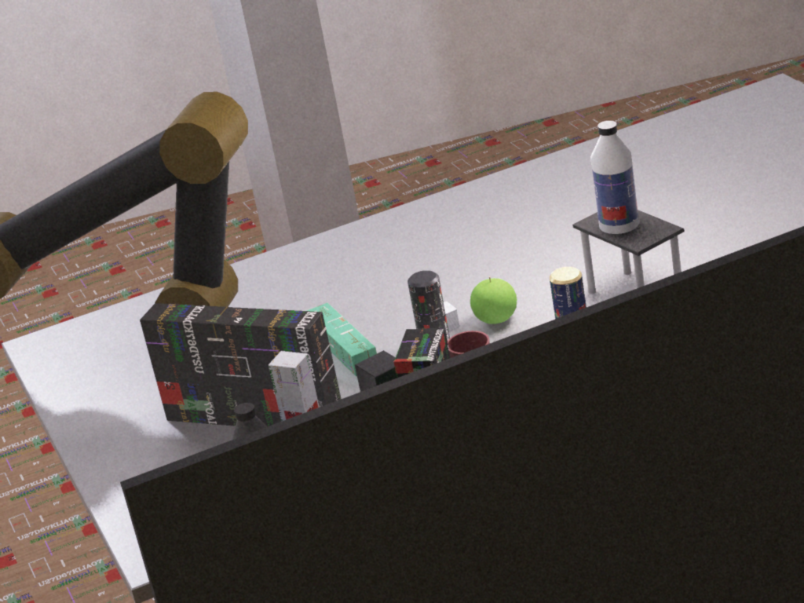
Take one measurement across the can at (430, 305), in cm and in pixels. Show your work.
Real size ≈ 5.2 cm
Opposite edges: (412, 309), (443, 303)
Size in the image = √((443 − 412)² + (309 − 303)²) = 32 px
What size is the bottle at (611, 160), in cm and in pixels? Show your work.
Real size ≈ 19.0 cm
Opposite edges: (606, 121), (620, 232)
Size in the image = √((620 − 606)² + (232 − 121)²) = 112 px
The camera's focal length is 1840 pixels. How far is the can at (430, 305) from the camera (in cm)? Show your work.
Distance from the camera = focal length × real size ÷ size in the image = 1840 × 5.2 ÷ 32 = 299.0 cm
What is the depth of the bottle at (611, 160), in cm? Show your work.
Distance from the camera = focal length × real size ÷ size in the image = 1840 × 19.0 ÷ 112 = 312.1 cm
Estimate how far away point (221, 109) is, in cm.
296.1
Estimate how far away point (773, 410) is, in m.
2.563
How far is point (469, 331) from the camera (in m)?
2.899
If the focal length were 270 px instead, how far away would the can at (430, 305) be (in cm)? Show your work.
Distance from the camera = focal length × real size ÷ size in the image = 270 × 5.2 ÷ 32 = 43.9 cm
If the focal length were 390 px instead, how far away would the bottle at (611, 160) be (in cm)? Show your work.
Distance from the camera = focal length × real size ÷ size in the image = 390 × 19.0 ÷ 112 = 66.2 cm
